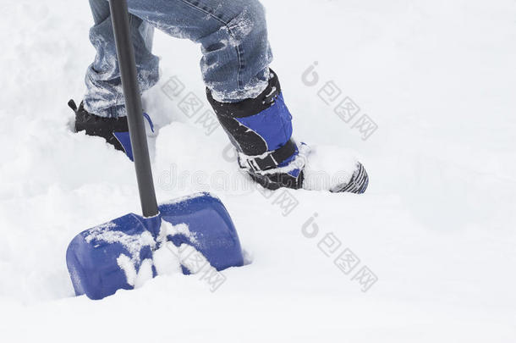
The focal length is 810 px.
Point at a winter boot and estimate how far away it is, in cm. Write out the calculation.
Location: (281, 150)
Endpoints: (206, 92), (362, 192)
Size in pixels = sqrt((362 - 206)^2 + (192 - 92)^2) = 185 px
Physical size ≈ 35.0 cm
Distance = focal length * physical size / size in pixels = 810 * 35.0 / 185 = 153.2 cm
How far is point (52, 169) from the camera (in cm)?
153.4
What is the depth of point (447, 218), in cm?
148.1
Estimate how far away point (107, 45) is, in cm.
158.1
